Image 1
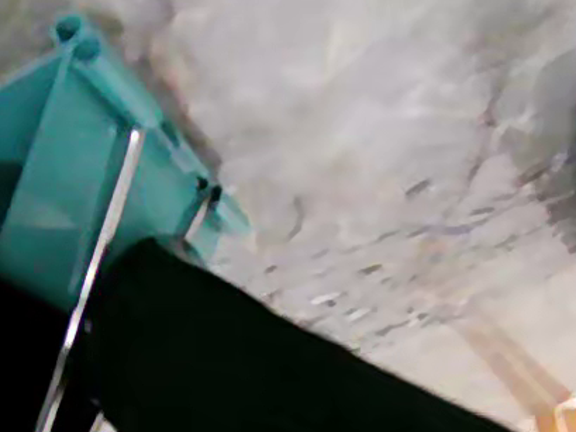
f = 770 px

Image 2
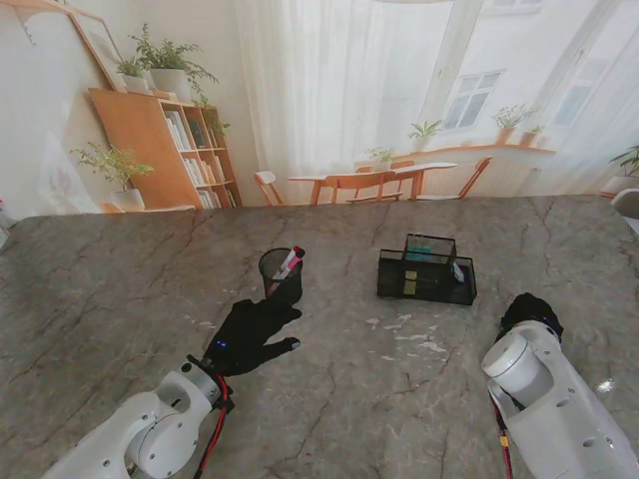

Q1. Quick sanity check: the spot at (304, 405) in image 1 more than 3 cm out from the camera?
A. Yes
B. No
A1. A

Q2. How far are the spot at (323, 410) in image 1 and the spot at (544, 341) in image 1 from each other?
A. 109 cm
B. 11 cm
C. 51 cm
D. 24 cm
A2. D

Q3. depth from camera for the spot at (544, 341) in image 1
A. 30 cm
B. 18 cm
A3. A

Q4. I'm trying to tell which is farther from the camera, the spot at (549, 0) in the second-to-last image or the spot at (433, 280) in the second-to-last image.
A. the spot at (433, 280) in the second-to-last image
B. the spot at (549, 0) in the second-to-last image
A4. A

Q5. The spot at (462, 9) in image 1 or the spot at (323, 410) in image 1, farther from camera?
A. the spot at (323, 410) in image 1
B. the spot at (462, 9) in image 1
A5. B

